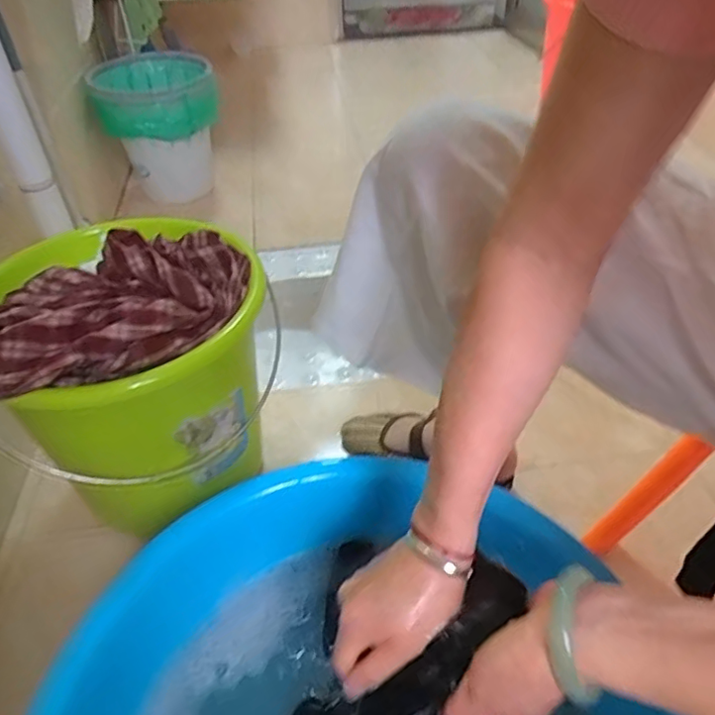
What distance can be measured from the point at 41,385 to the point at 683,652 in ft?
1.58

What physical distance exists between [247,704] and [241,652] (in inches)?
1.84

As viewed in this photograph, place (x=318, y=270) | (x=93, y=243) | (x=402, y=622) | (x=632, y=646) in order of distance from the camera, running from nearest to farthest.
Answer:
(x=632, y=646) → (x=402, y=622) → (x=93, y=243) → (x=318, y=270)

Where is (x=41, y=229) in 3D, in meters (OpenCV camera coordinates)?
(-0.485, -0.197, 0.852)

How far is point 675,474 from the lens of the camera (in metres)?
0.59

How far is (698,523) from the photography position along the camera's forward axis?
0.69 meters

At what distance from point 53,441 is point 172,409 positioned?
10.7cm

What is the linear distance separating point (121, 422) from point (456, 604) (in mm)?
328

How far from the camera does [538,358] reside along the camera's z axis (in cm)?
34.5

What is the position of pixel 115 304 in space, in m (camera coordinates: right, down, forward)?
(-0.221, -0.048, 0.508)

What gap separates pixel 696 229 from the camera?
0.40 meters

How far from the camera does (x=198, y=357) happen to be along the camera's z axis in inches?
20.12

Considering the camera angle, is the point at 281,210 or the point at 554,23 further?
the point at 554,23

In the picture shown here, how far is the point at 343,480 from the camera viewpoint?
57.3 cm

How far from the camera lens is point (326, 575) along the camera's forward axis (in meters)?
0.59

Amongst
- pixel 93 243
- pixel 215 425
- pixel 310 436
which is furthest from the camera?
pixel 310 436

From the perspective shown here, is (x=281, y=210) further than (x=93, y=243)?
Yes

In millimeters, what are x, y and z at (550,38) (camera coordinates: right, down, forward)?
(546, -905, 1574)

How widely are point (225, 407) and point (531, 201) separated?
15.80 inches

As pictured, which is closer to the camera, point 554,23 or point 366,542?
point 366,542

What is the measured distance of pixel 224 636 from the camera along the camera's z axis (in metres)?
0.55

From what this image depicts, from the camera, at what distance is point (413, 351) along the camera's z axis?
61.1 cm
